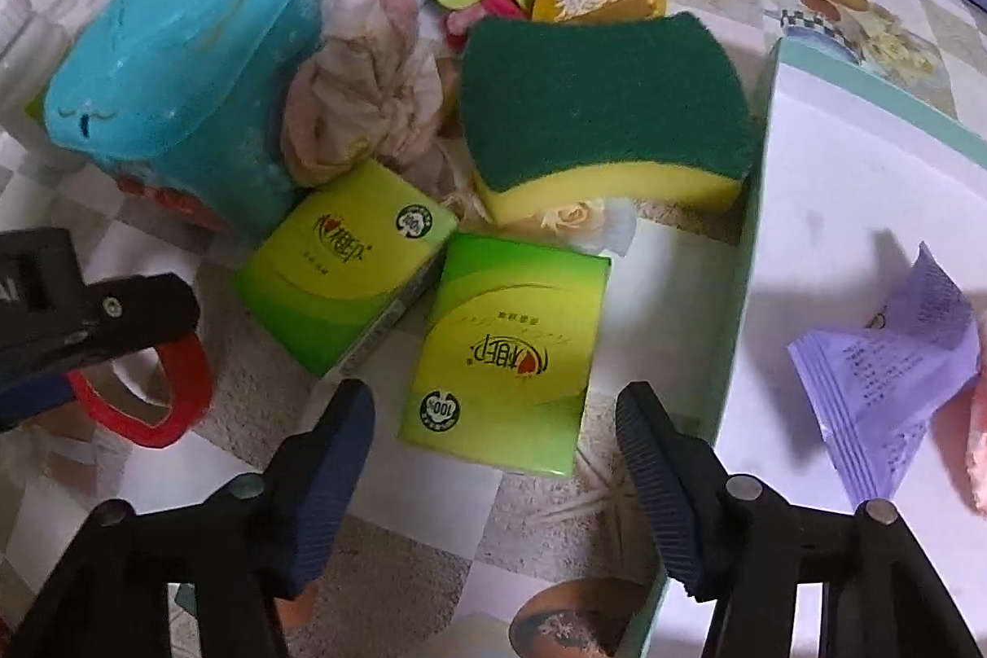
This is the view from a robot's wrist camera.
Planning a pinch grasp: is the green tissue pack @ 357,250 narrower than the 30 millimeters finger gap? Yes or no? No
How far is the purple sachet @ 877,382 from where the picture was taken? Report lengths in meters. 0.107 meters
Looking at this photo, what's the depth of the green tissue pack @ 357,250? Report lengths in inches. 5.8 inches
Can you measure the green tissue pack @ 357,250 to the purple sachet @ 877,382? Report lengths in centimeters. 15.9 centimeters
